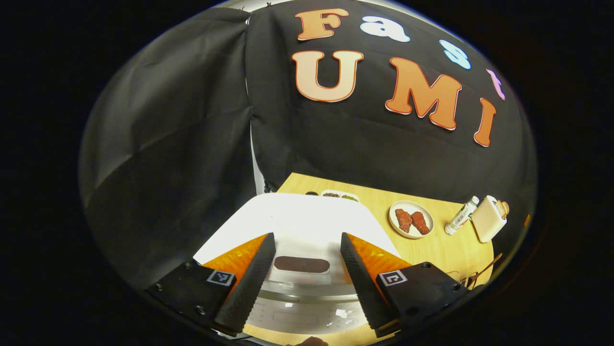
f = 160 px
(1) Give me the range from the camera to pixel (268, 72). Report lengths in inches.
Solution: The camera is separated from pixel (268, 72) by 25.0 inches.
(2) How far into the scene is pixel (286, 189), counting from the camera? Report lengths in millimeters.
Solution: Measured from the camera, pixel (286, 189) is 654 millimeters away.
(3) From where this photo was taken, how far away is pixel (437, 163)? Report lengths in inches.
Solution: The depth of pixel (437, 163) is 19.0 inches.
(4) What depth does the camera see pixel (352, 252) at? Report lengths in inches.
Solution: Pixel (352, 252) is at a depth of 4.3 inches.
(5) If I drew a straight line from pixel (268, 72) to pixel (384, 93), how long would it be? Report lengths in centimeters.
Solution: The Euclidean distance from pixel (268, 72) to pixel (384, 93) measures 60.0 centimeters.
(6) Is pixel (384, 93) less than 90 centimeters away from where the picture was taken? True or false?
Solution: true
